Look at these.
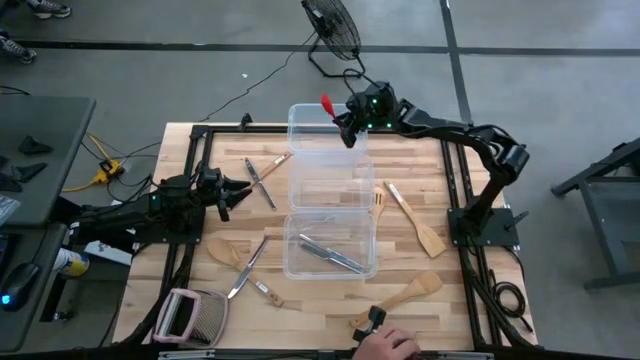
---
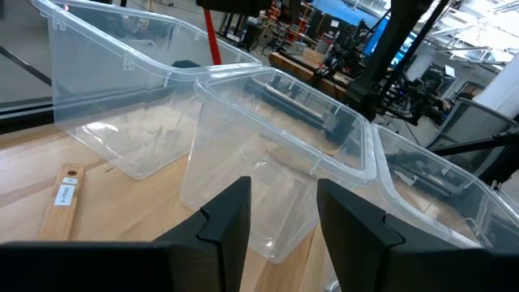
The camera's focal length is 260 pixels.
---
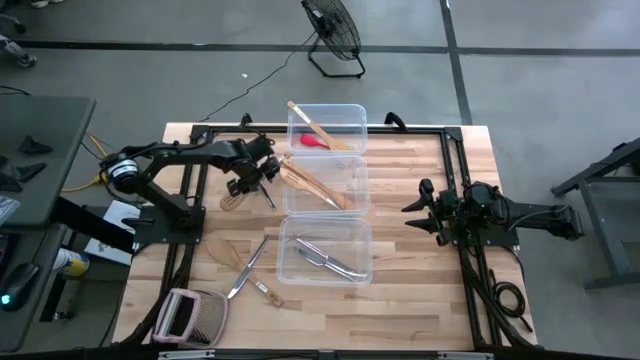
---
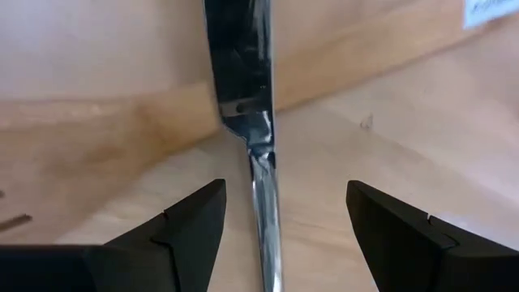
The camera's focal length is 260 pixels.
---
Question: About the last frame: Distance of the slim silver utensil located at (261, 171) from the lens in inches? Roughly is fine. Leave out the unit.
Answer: 5

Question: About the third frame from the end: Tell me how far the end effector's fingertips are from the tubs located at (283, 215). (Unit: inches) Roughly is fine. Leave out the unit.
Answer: 6

